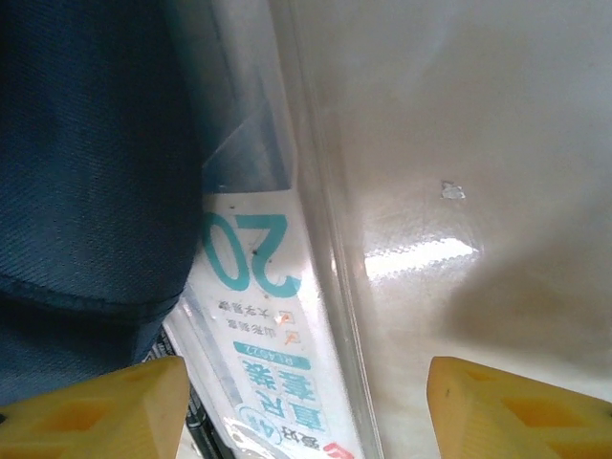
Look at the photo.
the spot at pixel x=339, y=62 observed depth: 7.7 cm
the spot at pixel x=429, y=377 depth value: 9.3 cm
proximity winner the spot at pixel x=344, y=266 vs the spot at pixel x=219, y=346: The spot at pixel x=344, y=266
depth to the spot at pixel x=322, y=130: 8.6 cm
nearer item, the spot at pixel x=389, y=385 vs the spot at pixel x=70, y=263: The spot at pixel x=70, y=263
